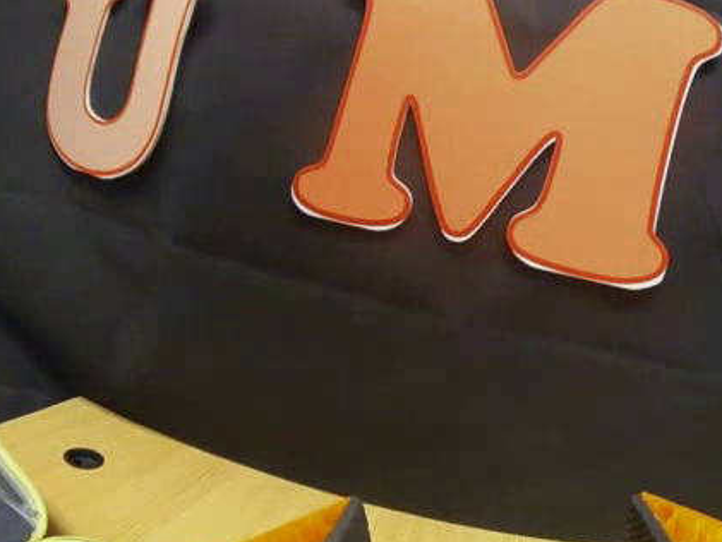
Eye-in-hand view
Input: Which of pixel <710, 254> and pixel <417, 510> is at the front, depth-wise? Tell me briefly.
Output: In the depth comparison of pixel <710, 254> and pixel <417, 510>, the closer one is pixel <710, 254>.
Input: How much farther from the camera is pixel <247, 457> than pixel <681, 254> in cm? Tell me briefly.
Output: With pixel <681, 254> set to zero depth, pixel <247, 457> sits at 21.7 centimetres.
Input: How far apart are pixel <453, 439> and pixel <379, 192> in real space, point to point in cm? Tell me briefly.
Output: Taking depth into account, pixel <453, 439> and pixel <379, 192> are 29.2 centimetres apart.
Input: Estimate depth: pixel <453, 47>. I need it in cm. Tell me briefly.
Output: Pixel <453, 47> has a depth from the camera of 44.5 centimetres.
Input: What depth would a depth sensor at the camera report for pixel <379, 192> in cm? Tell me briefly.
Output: The camera sees pixel <379, 192> at a depth of 48.6 centimetres.
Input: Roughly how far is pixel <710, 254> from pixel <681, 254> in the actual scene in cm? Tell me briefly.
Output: Going straight from pixel <710, 254> to pixel <681, 254> covers 2.9 centimetres.
